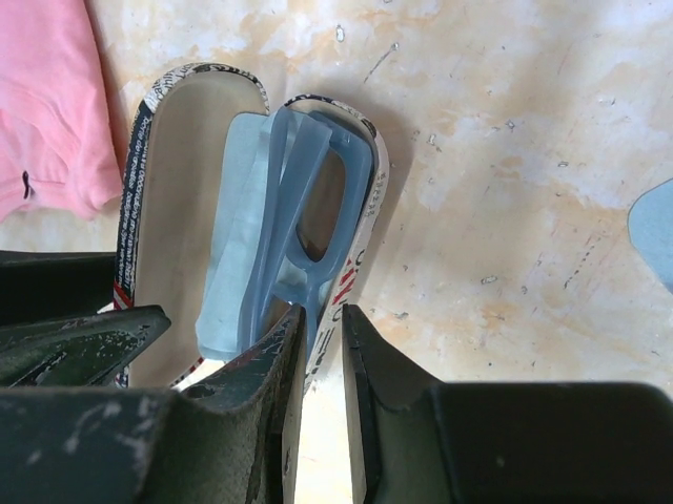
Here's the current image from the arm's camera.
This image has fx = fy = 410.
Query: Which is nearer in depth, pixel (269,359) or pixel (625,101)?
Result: pixel (269,359)
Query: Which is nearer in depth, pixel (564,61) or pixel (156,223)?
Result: pixel (564,61)
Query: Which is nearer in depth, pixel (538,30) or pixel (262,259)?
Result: pixel (538,30)
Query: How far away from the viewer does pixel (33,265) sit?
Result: Pixel (33,265) sits about 15.7 cm away.
